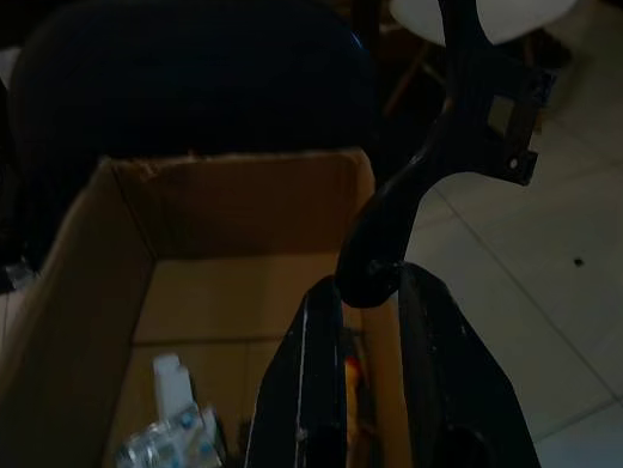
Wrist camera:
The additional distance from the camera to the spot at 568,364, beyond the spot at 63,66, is 450 mm.
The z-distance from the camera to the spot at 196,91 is 533 mm.
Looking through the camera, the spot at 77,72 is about 514 mm away.
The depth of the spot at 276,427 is 69 mm.
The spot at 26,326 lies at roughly 397 mm from the camera.
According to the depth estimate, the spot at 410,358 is 88 mm from the camera.
